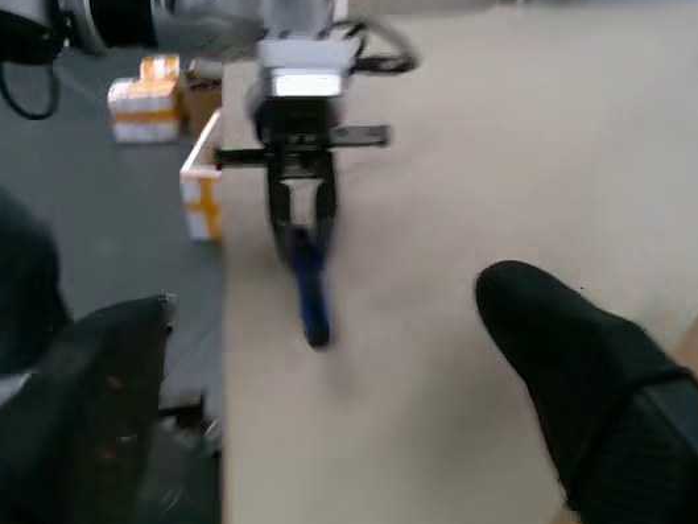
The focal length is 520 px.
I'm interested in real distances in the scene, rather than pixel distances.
- est. distance the point at (x=554, y=343) to the point at (x=310, y=169): 247mm.
- distance from the point at (x=272, y=196) to the point at (x=139, y=11): 130mm.
- closer one (the point at (x=486, y=306), the point at (x=272, y=196)): The point at (x=486, y=306).
